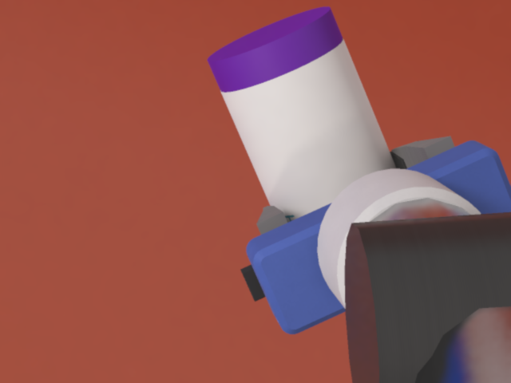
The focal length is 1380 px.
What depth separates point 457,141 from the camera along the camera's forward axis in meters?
1.992

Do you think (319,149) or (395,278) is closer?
(395,278)

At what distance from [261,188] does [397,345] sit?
1563 millimetres

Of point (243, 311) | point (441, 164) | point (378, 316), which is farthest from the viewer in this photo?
point (243, 311)

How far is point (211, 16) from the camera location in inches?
83.22

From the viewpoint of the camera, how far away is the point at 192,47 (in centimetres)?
207.9

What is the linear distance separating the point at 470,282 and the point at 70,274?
1.510 metres

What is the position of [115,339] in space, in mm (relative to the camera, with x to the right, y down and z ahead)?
(-184, 195, 1807)

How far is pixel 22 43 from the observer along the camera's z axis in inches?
81.80

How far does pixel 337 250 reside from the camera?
48.4cm

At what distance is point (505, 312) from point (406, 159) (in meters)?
0.230

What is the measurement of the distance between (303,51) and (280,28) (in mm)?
30

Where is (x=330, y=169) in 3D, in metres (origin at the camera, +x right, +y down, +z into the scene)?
(0.033, -0.010, 0.599)

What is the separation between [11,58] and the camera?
206.1 centimetres

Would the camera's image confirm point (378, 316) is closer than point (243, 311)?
Yes

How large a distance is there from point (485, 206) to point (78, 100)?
154.0cm

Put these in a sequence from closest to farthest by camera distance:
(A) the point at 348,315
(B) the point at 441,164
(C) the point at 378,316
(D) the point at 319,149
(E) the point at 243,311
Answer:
(C) the point at 378,316 < (A) the point at 348,315 < (B) the point at 441,164 < (D) the point at 319,149 < (E) the point at 243,311

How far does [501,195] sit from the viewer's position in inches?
20.75

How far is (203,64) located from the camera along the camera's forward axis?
81.18 inches

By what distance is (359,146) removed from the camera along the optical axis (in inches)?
23.74

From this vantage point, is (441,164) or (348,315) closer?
(348,315)

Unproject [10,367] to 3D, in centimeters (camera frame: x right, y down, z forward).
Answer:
(-31.7, 22.8, 178.2)
